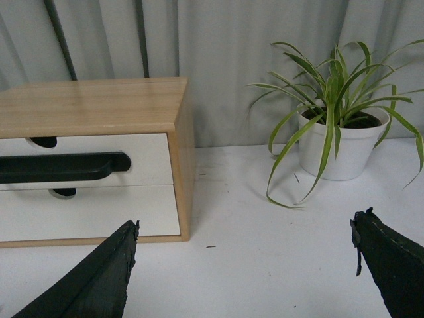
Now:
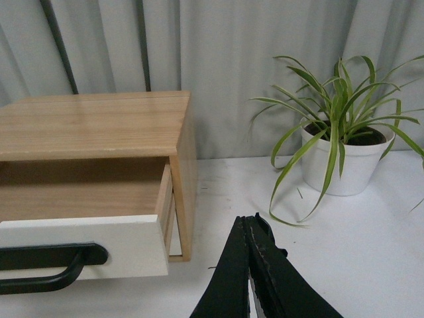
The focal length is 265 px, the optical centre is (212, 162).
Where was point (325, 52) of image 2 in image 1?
[322, 38]
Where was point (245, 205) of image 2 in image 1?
[243, 189]
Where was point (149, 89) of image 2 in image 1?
[147, 76]
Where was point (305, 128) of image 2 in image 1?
[302, 114]
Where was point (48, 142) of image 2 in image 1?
[48, 120]
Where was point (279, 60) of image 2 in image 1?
[275, 47]
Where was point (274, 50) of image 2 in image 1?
[271, 36]
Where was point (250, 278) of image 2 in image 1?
on the gripper
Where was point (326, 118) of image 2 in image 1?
[323, 104]
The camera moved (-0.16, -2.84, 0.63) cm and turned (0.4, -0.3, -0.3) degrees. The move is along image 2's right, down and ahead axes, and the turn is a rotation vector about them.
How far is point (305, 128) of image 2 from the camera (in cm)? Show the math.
Same point in image 1: (302, 114)
Lens distortion: small
Corrected for the turn = (302, 114) rotated by (-0.4, 0.3, 0.3) degrees = (304, 116)
Disparity in y = 116 − 128 = -12 px
Pixels from centre = 116 − 162 = -46 px
Depth = (focal length × move down − pixels from centre × move ahead) / disparity = (265 × (-2.84) − (-46) × 0.63) / (-12) = (-752.6 − (-28.98)) / (-12) = -723.62 / (-12) = 60.3 cm
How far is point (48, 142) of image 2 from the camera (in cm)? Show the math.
Same point in image 1: (48, 120)
Lens distortion: small
Corrected for the turn = (48, 120) rotated by (-0.4, 0.3, 0.3) degrees = (50, 121)
Disparity in y = 121 − 142 = -21 px
Pixels from centre = 121 − 162 = -41 px
Depth = (focal length × move down − pixels from centre × move ahead) / disparity = (265 × (-2.84) − (-41) × 0.63) / (-21) = (-752.6 − (-25.83)) / (-21) = -726.77 / (-21) = 34.6 cm
